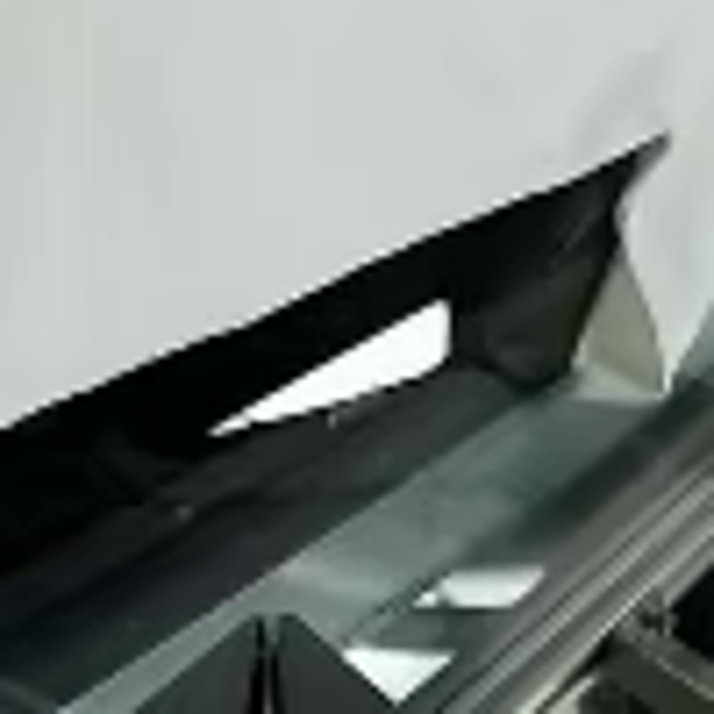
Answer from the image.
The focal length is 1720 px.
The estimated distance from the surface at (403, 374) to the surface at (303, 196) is 9.3cm.
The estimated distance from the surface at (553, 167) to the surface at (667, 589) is 18.9cm.
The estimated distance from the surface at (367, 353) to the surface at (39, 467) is 12.5cm.
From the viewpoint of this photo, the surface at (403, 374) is 48.6cm away.
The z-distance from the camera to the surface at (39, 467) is 36.9cm.
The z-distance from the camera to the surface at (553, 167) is 51.1cm.
